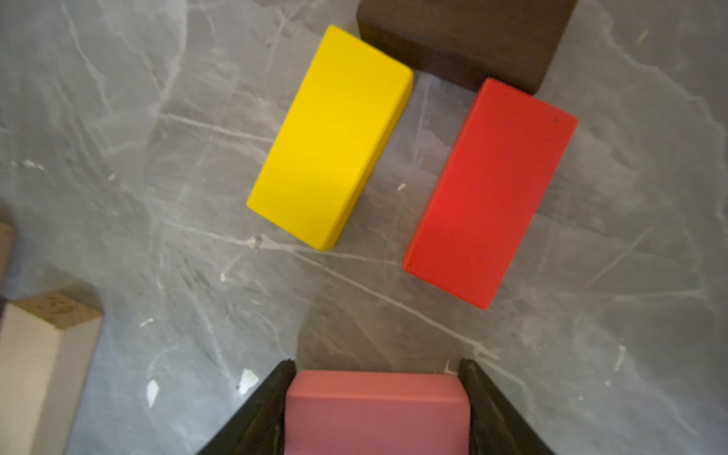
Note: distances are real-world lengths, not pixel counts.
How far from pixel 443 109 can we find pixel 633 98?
58mm

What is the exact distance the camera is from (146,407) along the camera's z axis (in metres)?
0.101

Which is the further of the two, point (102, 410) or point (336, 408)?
point (102, 410)

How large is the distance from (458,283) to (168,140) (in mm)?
110

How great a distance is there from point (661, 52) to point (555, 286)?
0.244ft

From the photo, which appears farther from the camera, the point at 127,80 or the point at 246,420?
the point at 127,80

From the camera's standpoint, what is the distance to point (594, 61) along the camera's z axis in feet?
0.264

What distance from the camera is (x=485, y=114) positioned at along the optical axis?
0.070 meters

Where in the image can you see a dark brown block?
[465, 35]

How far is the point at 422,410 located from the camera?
0.073m

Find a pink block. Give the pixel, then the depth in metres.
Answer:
(376, 414), 0.072 metres

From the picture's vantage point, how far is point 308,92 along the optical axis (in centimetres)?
7.2

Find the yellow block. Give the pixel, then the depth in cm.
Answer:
(330, 137), 7.3 cm

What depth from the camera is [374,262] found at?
9.0 centimetres

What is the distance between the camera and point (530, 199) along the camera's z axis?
0.071 metres

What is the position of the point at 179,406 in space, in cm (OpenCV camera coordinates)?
(-7.5, 6.5, 10.0)

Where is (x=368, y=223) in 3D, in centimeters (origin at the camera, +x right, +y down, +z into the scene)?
(-0.1, -0.2, 8.9)

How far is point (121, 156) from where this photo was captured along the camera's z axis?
95 mm

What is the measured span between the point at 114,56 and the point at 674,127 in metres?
0.190
